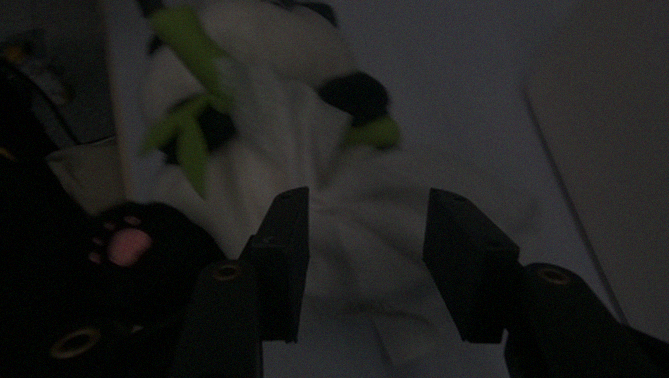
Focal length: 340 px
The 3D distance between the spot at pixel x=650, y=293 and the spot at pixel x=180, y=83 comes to 296 mm.
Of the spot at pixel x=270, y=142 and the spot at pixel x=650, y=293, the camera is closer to the spot at pixel x=270, y=142.
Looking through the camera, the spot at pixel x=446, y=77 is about 312 mm away.
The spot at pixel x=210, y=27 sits 171 mm from the camera.
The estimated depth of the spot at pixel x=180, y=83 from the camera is 181 mm.
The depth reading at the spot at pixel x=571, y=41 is 238 mm.
